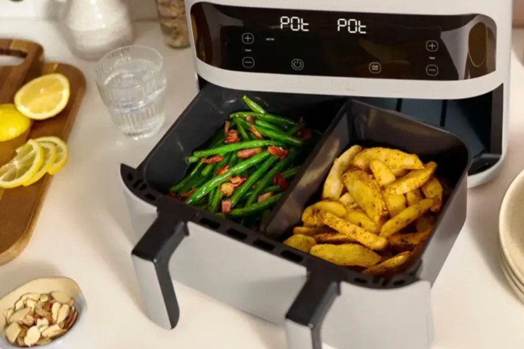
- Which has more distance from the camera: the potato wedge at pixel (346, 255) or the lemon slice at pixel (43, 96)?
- The lemon slice sits farther back.
